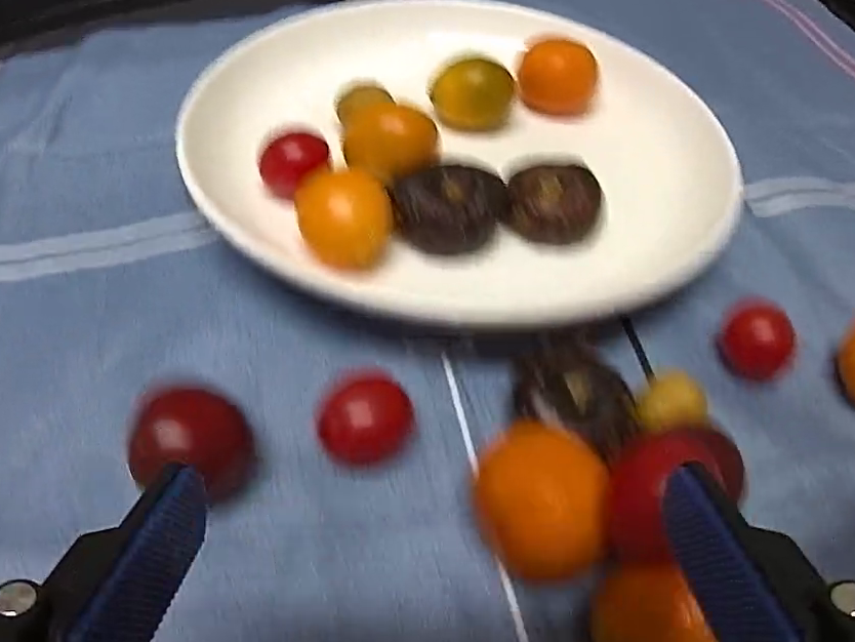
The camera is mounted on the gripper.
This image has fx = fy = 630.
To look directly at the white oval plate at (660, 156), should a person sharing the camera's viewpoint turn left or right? right
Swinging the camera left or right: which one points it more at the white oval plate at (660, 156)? right
